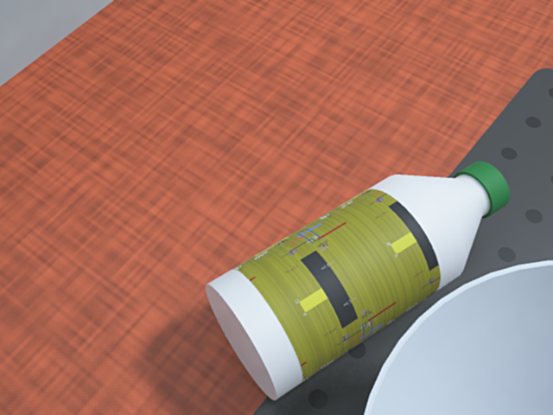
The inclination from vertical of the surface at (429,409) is 33 deg.
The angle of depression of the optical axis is 57 deg.
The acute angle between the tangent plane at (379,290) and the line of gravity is 44 deg.
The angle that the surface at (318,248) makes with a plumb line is 77 deg.
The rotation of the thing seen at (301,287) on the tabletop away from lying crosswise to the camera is 34 deg.
